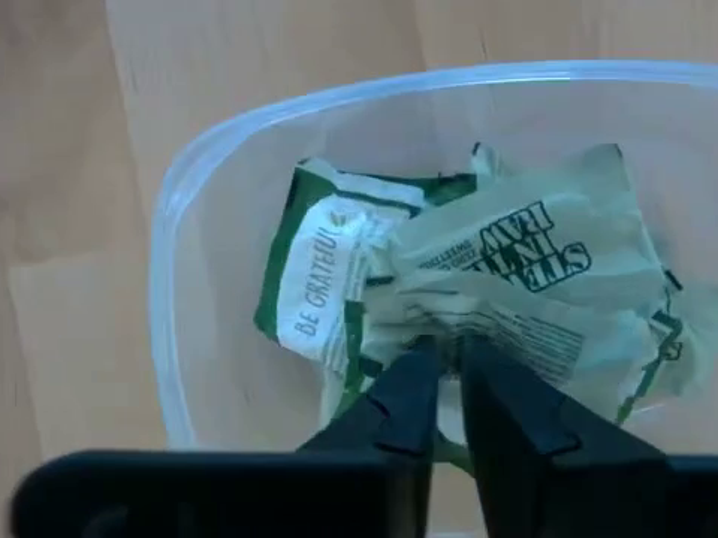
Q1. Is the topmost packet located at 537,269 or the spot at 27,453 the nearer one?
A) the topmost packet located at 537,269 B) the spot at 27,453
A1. A

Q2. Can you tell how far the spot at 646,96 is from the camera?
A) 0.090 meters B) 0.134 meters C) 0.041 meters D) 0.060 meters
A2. B

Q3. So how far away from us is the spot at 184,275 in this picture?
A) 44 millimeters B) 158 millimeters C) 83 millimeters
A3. B

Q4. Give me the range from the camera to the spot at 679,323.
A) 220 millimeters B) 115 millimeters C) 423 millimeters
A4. B

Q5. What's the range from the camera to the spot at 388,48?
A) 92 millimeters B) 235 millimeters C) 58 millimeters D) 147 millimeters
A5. D

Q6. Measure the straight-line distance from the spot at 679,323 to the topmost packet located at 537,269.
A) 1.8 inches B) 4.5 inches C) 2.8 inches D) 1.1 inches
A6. A

